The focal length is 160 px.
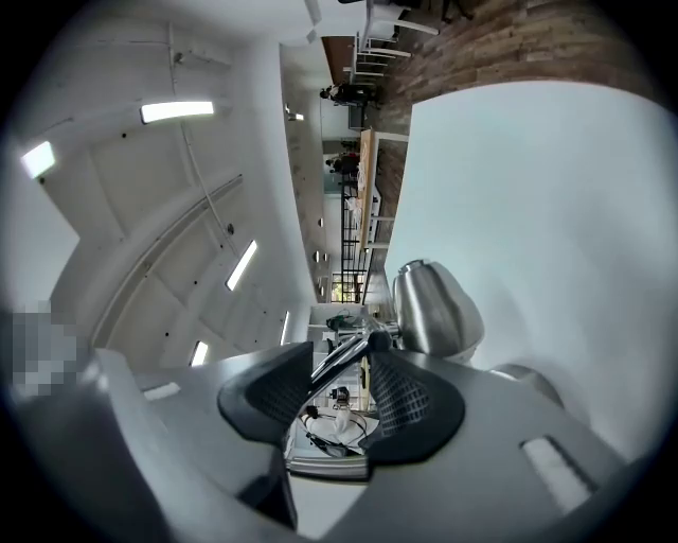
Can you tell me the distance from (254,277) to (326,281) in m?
2.416

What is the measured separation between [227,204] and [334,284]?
4010 millimetres

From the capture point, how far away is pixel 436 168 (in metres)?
0.279

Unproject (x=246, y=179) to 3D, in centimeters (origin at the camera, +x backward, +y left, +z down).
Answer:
(-318.5, 231.6, -211.8)

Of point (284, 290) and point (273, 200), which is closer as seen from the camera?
point (273, 200)

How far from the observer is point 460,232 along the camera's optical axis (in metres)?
0.235

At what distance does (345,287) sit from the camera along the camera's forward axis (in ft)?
17.893

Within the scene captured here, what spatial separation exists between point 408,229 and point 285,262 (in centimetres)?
522.6

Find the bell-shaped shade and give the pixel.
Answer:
(434, 308)

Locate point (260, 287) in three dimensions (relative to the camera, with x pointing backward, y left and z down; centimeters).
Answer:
(-488.8, 273.9, 65.5)

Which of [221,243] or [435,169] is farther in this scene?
[221,243]

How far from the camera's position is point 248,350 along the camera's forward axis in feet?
13.099

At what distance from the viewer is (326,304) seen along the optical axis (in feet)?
17.648

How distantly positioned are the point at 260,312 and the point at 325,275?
2.615 metres

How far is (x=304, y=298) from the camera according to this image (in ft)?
21.397

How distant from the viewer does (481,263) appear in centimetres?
18.7

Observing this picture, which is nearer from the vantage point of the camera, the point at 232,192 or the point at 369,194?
the point at 369,194

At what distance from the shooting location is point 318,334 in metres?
5.113
